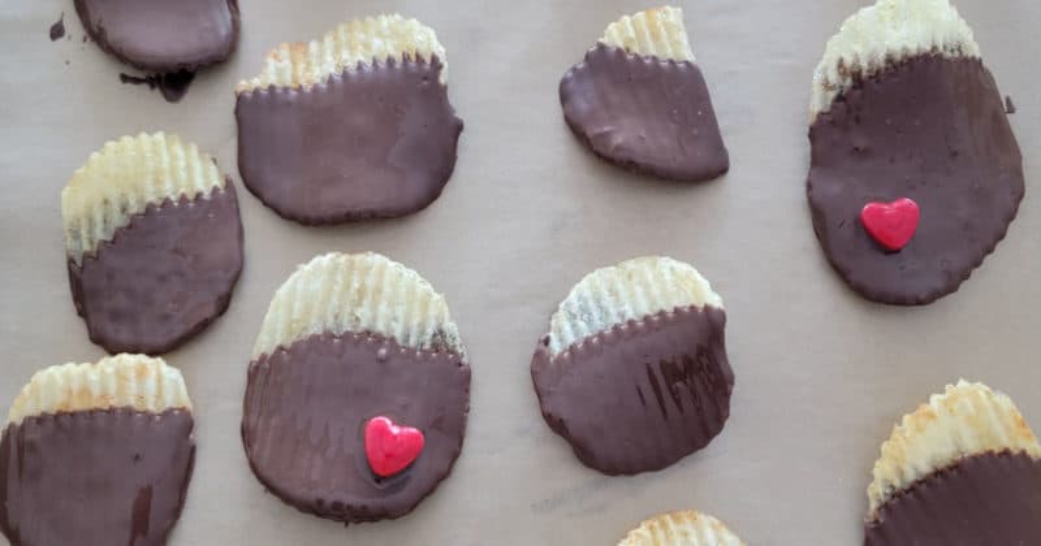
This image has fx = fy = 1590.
The camera is separated from pixel (661,185) by 35.2 centimeters.
The distance between the lens and the ridged potato chip near (348,52) is 35.0 centimeters.
The range from the camera to pixel (985,208) is 35.4 centimeters.
The photo places pixel (623,73) at a depth of 35.1 centimeters.
